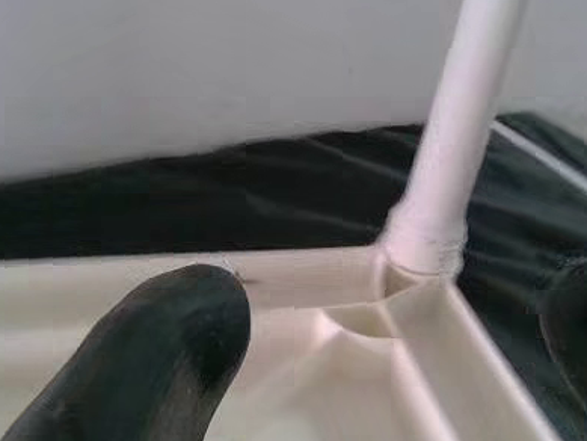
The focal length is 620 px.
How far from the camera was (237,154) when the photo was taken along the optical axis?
1.770 feet

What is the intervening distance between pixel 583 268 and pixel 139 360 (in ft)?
0.21

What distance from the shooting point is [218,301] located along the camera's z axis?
8.7 centimetres

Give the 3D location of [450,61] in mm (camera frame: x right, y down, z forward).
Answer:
(83, -84, 325)

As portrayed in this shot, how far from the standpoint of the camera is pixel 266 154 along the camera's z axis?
549 millimetres

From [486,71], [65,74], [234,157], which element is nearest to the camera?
[486,71]

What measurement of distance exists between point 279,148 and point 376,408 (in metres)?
0.30

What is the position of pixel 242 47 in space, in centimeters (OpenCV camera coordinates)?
(-3.9, -13.3, 49.0)

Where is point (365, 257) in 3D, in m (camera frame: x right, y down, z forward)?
(0.044, 0.022, 0.368)

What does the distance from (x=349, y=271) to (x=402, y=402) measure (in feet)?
0.30

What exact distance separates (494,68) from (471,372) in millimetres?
160

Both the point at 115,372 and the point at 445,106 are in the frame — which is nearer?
the point at 115,372

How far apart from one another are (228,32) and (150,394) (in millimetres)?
445

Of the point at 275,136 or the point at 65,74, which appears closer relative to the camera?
the point at 65,74

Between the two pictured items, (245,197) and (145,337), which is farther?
(245,197)

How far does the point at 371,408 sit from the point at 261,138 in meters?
0.29

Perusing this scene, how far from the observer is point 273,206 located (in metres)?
0.52

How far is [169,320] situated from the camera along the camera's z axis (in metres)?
0.08

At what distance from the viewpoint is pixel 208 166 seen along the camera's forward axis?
526mm

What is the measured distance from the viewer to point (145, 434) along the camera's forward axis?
63mm

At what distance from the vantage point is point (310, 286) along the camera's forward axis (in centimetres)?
36.1

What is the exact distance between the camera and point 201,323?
0.266 ft

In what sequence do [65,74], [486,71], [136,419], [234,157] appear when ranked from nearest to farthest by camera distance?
1. [136,419]
2. [486,71]
3. [65,74]
4. [234,157]
